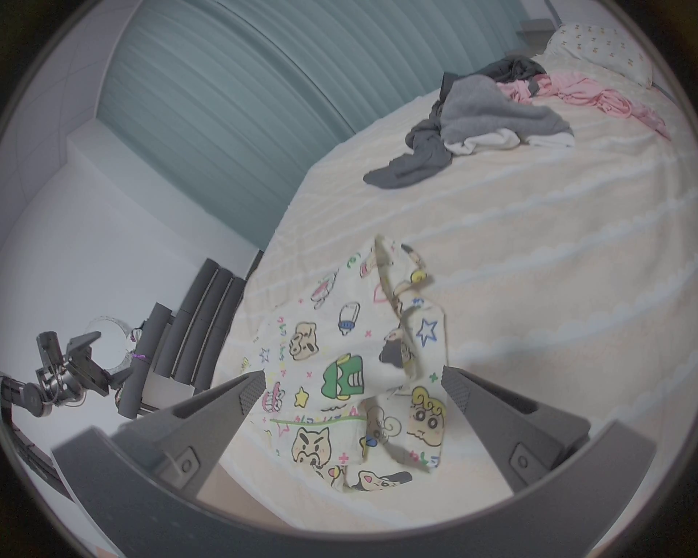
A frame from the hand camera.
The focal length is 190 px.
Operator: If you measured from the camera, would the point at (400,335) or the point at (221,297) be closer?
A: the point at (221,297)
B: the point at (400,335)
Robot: B: the point at (400,335)
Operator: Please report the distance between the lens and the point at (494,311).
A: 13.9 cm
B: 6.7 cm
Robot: A: 13.9 cm
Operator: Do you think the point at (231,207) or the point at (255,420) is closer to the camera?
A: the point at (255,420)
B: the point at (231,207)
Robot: A: the point at (255,420)
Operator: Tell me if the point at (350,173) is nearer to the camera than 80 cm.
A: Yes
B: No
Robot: A: Yes
